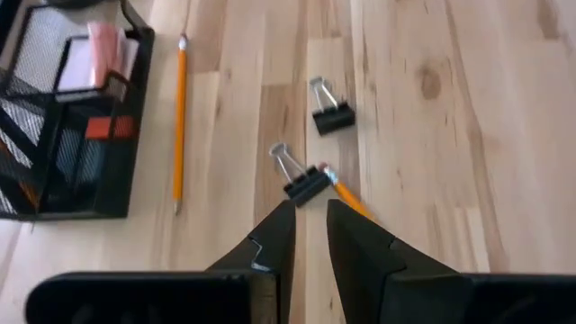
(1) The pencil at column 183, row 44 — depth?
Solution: 30.2 cm.
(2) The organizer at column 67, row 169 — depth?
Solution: 27.4 cm.
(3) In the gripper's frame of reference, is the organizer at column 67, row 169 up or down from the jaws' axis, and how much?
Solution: Down: 4.3 cm.
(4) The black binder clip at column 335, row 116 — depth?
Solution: 24.8 cm.
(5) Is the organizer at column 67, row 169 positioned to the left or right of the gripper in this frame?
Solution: Left.
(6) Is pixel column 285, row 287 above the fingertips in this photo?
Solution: No.
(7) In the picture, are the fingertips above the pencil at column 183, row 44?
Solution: No.
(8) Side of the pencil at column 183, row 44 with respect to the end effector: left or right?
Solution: Left.
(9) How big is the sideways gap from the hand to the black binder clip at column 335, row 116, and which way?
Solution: Right: 2.8 cm.
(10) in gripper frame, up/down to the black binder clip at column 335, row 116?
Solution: Up: 0.9 cm.
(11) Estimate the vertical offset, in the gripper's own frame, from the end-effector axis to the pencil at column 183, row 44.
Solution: Up: 7.0 cm.
